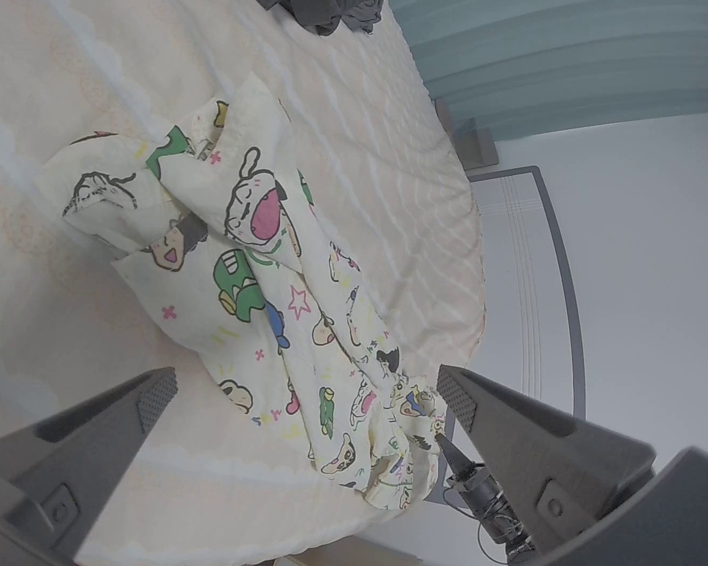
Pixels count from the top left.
From the lens, the surface at column 422, row 177 is about 656 millimetres away.
A string stretched from the surface at column 215, row 464 to the surface at column 269, row 244 would measure 153 millimetres.
The surface at column 204, row 172 sits 112 millimetres from the camera.
The surface at column 383, row 275 lies at a distance from the surface at column 492, row 230 of about 1037 millimetres.
Relative to the camera, the surface at column 269, row 244 sits at a depth of 150 millimetres.
Of the two, the surface at column 215, row 464 and the surface at column 492, row 230, the one nearest the camera is the surface at column 215, row 464.
Of the surface at column 300, row 335 and the surface at column 383, row 275, the shallower in depth is the surface at column 300, row 335.
distance from the surface at column 204, row 172 to the surface at column 422, row 177 is roughly 631 millimetres
